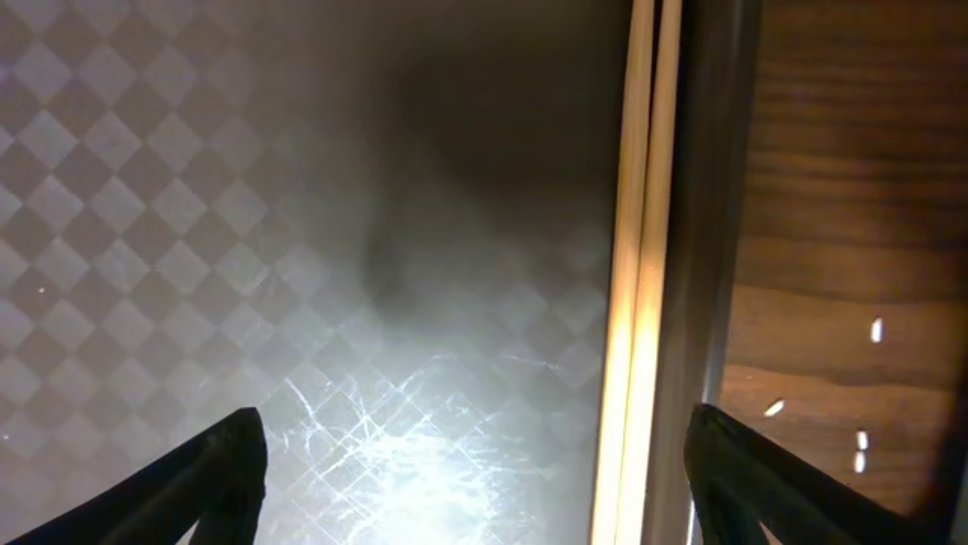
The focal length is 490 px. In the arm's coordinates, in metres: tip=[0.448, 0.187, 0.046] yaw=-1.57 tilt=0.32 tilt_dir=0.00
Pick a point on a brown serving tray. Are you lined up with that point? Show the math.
Brown serving tray: pixel (301, 227)
Where the gripper would land: (479, 365)
Gap right in the image ≈ -0.052 m
Gap up in the image ≈ 0.041 m
Image right, in the arm's axes = (cos(yaw), sin(yaw)) = (cos(-1.57), sin(-1.57)) = (0.001, -1.000)
Image up, in the arm's axes = (-sin(yaw), cos(yaw)) = (1.000, 0.001)
Move = gap right · image right + gap up · image up = -0.052 · (0.001, -1.000) + 0.041 · (1.000, 0.001) = (0.041, 0.052) m
Target = tip + move = (0.448, 0.187) + (0.041, 0.052) = (0.489, 0.239) m
Distance to move = √(0.041² + 0.052²) = 0.066 m
Lined up (within 0.02 m)? 0.066 ≥ 0.02, so no
